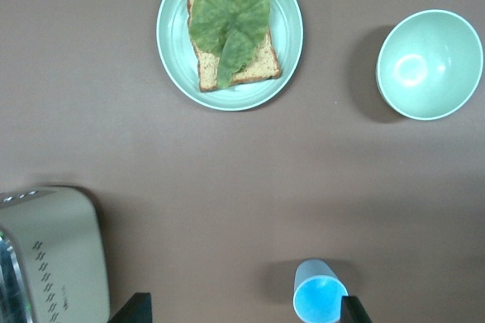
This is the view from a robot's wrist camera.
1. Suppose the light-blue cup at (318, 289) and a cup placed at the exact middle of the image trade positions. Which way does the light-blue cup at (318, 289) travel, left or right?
left
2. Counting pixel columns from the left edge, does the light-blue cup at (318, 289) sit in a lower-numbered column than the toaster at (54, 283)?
no
